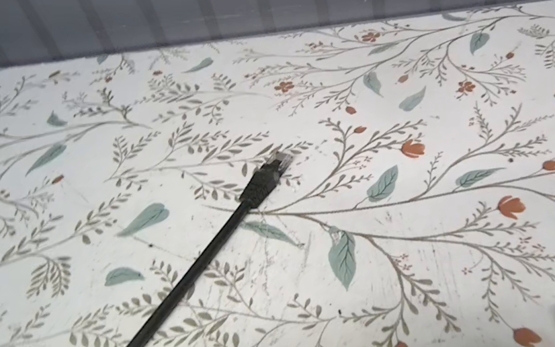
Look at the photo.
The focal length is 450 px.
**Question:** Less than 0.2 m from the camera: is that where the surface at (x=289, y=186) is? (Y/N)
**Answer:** N

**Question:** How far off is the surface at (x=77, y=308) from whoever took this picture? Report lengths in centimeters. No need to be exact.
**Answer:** ~27 cm

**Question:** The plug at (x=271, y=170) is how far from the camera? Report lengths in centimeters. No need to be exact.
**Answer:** ~30 cm

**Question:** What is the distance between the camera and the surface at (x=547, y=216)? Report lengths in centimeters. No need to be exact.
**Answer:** ~22 cm

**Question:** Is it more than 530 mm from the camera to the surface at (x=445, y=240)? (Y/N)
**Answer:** N

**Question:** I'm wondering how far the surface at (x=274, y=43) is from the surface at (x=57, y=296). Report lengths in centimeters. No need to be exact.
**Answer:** ~26 cm

